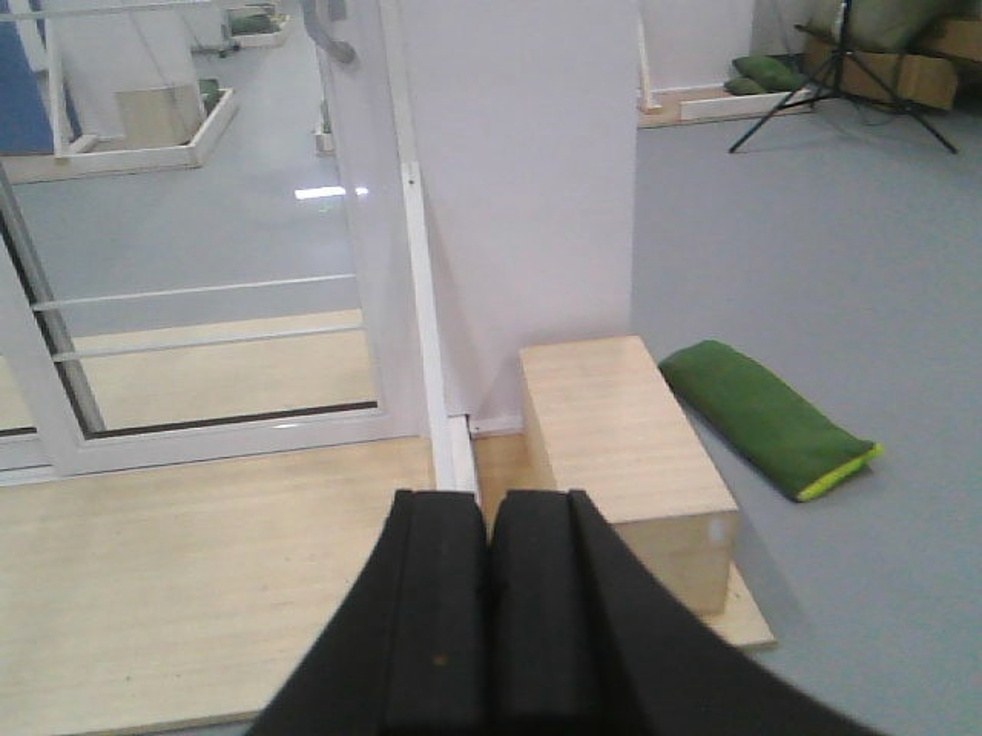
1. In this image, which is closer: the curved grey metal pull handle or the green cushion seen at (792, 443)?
curved grey metal pull handle
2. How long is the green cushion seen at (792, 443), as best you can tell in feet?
1.6
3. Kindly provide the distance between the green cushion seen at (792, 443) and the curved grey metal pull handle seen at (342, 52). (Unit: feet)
3.9
